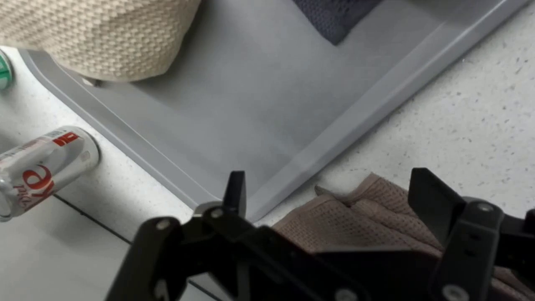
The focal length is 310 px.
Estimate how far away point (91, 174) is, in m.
0.375
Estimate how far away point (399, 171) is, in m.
0.258
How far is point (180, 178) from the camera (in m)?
0.323
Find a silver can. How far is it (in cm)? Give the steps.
Location: (50, 172)
Edges: (28, 142), (53, 193)
Apparent span = √((53 − 28)² + (193 − 142)²) = 57 px
Physical span ≈ 5.6 cm
Depth = focal length × physical span / apparent span = 310 × 5.6 / 57 = 30.5 cm
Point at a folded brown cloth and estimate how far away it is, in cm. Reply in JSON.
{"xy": [355, 221], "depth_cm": 24.4}
